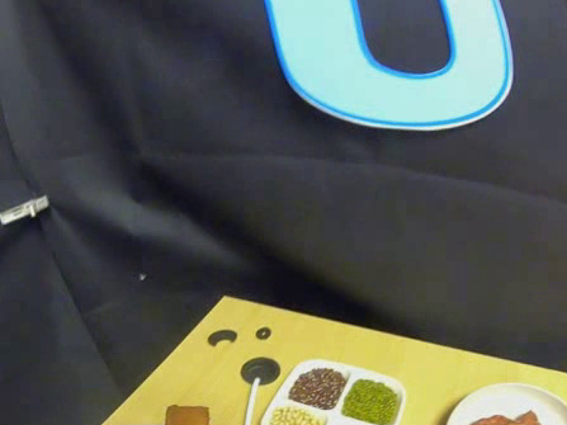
How far into the scene is the white divided dish at pixel (335, 420), counting from the camera? around 16.8 inches
Please tell me the depth of the spot at (292, 69) as seen from the camera. around 21.0 inches
What's the additional depth of the spot at (102, 348) compared with the spot at (264, 339)? around 10.2 inches
I'd like the distance from the camera to the spot at (183, 401). around 19.0 inches
What's the camera depth reading for the spot at (392, 147)? around 21.1 inches
How much distance separates the camera from the spot at (274, 131)? around 23.4 inches
